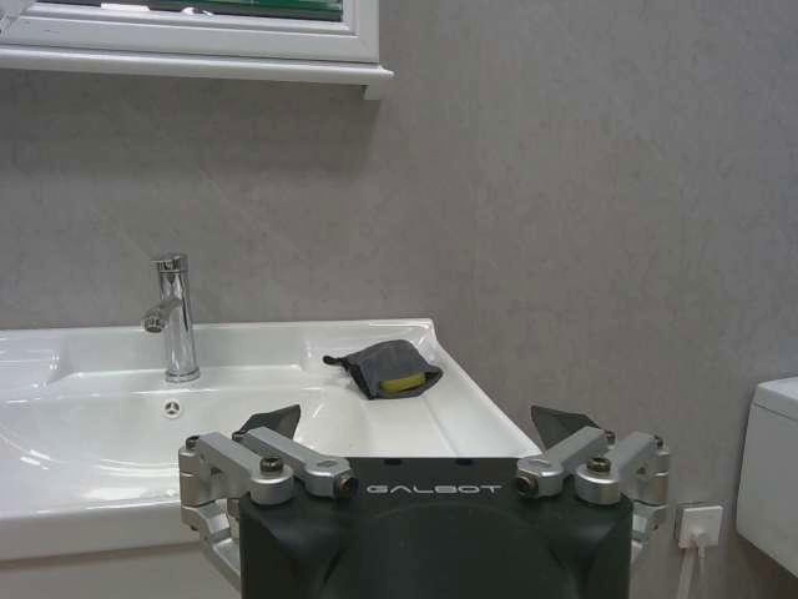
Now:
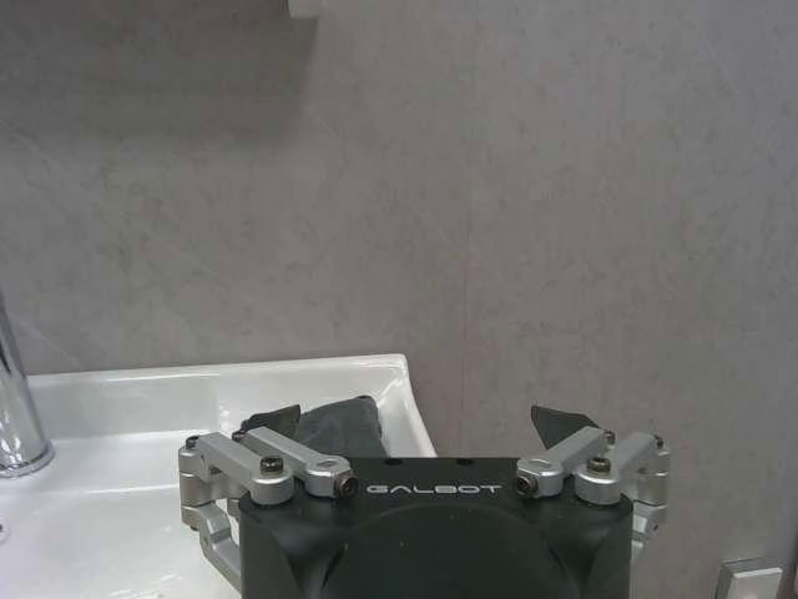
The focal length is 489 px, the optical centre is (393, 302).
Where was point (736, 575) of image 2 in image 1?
[685, 511]
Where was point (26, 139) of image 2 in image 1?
[200, 170]
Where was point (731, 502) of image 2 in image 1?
[679, 451]
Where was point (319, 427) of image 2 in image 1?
[380, 349]
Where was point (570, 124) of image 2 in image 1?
[541, 166]
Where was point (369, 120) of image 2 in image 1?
[410, 162]
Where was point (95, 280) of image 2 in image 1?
[230, 261]
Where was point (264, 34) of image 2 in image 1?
[347, 109]
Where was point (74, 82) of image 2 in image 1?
[232, 137]
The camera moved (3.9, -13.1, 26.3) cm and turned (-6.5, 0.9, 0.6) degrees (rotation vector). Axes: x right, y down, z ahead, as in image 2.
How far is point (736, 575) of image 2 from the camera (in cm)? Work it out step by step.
Same point in image 1: (685, 511)
Lens distortion: small
With the camera's turn undone = (685, 511) rotated by (6.5, -0.9, -0.6) degrees = (665, 444)
Parallax in y = 444 - 575 = -131 px
Pixels from centre = 444 - 302 = 142 px
Depth = (focal length * move down - pixels from centre * move ahead) / parallax = (489 * (-13.1) - 142 * 26.3) / (-131) = (-6405.9 - 3734.6) / (-131) = -10140.5 / (-131) = 77.4 cm
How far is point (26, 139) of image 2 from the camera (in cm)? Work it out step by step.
Same point in image 1: (200, 170)
Lens distortion: small
With the camera's turn undone = (200, 170) rotated by (6.5, -0.9, -0.6) degrees = (182, 109)
Parallax in x = 182 - 26 = 156 px
Pixels from centre = 182 - 393 = -211 px
Depth = (focal length * move right - pixels from centre * move ahead) / parallax = (489 * 3.9 - (-211) * 26.3) / 156 = (1907.1 - (-5549.3)) / 156 = 7456.4 / 156 = 47.8 cm
